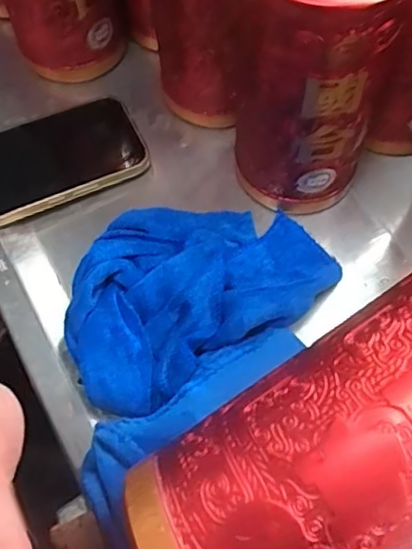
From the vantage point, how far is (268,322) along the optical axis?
31.2 cm

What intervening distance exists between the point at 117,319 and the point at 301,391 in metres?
0.137

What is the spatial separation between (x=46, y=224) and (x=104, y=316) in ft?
0.344

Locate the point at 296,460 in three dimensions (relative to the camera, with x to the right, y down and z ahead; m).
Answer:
(0.031, 0.061, 0.199)

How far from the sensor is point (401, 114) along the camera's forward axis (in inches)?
14.29

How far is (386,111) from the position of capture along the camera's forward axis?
0.360 m

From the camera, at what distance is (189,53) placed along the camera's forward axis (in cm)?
35.5

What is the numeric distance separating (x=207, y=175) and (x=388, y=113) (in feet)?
0.429

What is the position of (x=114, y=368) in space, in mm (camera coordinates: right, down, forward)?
(-50, 50, 320)

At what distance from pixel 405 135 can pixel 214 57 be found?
0.144 m

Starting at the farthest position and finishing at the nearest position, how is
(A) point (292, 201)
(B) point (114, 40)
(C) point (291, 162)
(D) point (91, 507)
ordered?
1. (B) point (114, 40)
2. (A) point (292, 201)
3. (C) point (291, 162)
4. (D) point (91, 507)

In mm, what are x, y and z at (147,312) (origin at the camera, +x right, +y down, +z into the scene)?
(-33, 20, 329)

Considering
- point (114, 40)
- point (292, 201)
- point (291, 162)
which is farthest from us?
point (114, 40)

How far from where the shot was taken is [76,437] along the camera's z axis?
0.336m

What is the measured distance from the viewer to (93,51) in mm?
416

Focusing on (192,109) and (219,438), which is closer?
(219,438)

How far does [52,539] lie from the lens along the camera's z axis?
273mm

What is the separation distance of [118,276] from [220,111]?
0.151m

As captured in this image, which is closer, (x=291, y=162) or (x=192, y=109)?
(x=291, y=162)

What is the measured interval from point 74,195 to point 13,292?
0.248 feet

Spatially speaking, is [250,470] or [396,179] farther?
[396,179]

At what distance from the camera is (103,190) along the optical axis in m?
0.394

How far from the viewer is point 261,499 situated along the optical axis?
19.8cm
